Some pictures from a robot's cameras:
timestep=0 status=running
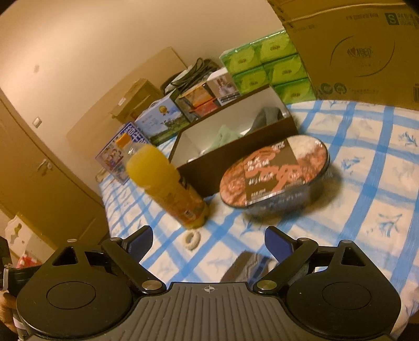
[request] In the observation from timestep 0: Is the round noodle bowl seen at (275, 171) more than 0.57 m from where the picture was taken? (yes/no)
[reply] No
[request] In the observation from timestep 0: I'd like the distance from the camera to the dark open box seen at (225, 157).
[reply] 0.433 m
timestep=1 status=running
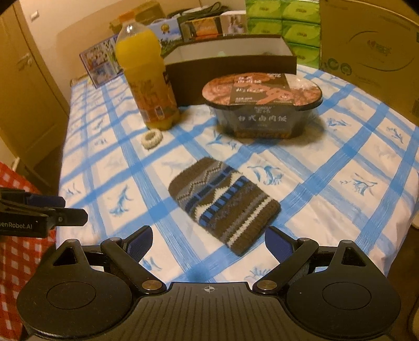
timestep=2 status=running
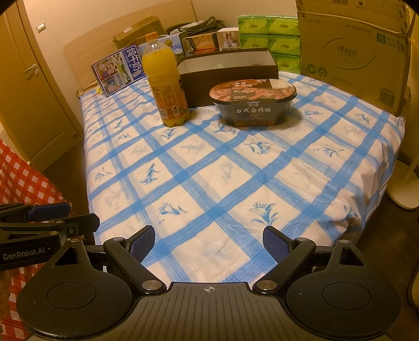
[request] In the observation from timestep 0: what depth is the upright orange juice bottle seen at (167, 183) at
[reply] 0.401 m
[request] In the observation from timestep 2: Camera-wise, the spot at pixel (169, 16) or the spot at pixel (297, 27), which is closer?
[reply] The spot at pixel (297, 27)
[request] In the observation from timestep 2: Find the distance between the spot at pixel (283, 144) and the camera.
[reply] 0.404 m
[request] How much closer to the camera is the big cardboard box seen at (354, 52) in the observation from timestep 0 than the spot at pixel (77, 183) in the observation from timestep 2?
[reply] 1.012 m
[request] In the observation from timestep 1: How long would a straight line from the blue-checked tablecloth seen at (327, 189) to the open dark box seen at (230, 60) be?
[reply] 0.306 m
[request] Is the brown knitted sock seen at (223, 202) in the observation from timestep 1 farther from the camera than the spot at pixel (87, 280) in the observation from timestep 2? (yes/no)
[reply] Yes
